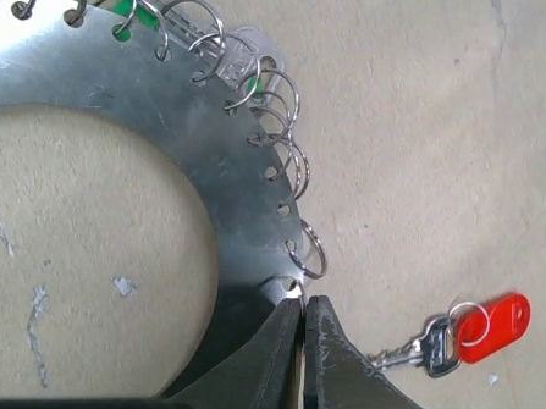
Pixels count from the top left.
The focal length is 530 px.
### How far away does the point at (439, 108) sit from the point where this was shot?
About 0.205 metres

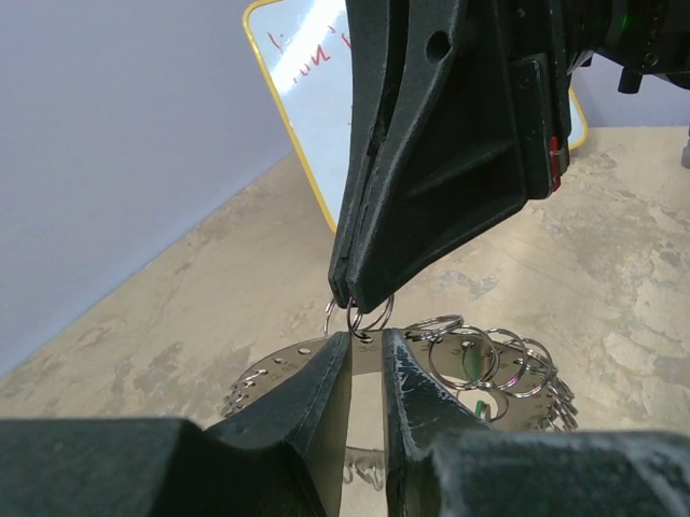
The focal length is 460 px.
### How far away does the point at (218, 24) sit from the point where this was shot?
About 0.740 metres

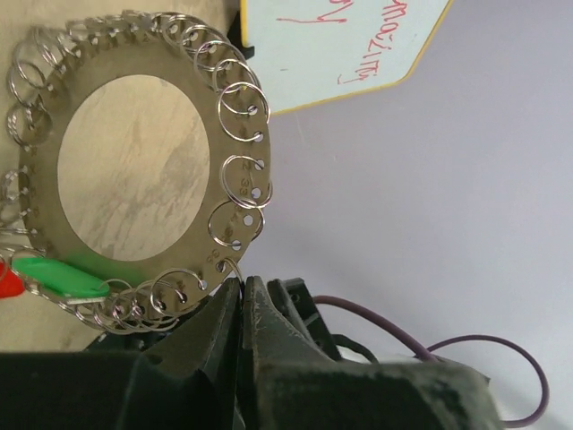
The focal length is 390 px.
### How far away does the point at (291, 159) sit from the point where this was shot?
About 0.717 metres

